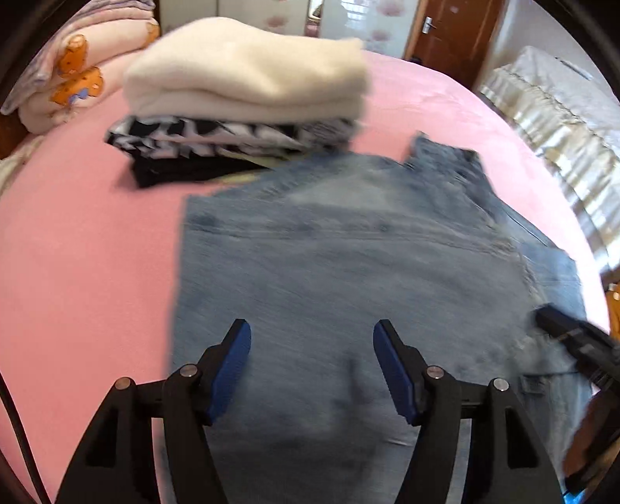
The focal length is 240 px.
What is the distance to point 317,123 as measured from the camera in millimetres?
213

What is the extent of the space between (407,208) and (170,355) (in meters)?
0.243

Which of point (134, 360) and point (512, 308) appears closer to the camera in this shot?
point (134, 360)

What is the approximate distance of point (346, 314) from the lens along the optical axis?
167 millimetres

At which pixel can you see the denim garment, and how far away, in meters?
(350, 272), 0.185 meters

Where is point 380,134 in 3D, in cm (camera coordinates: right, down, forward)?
(11.0, -18.6, 33.5)

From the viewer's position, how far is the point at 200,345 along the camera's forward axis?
5.47 inches

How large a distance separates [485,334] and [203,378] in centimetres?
22.8

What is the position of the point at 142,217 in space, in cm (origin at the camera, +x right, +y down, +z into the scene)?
(-18.0, -4.0, 21.2)

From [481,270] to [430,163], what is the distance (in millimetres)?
151

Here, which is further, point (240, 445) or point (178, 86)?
point (178, 86)

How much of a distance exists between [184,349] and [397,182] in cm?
25.0

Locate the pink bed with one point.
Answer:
(77, 253)

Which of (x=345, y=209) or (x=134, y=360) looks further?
(x=345, y=209)

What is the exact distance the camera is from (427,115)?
0.425m

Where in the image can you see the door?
[448, 26]

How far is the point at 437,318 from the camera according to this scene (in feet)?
0.570

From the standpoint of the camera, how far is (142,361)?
0.136 meters

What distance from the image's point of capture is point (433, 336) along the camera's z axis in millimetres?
165

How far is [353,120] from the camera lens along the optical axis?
213 mm
